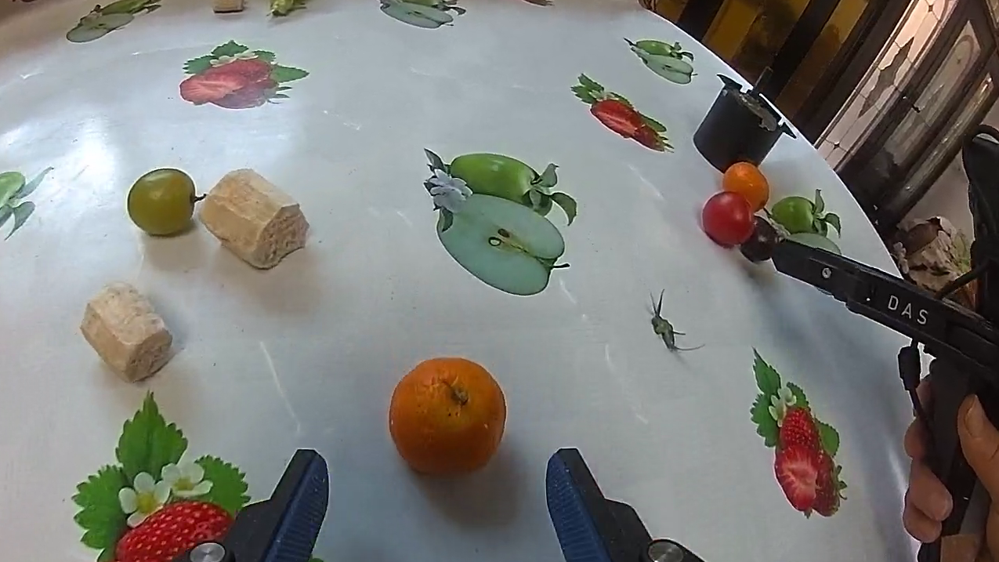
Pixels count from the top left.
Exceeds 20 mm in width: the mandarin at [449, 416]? yes
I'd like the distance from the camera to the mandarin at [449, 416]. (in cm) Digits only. 12.7
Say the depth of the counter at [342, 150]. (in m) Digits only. 0.214
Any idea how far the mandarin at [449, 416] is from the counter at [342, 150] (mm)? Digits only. 148
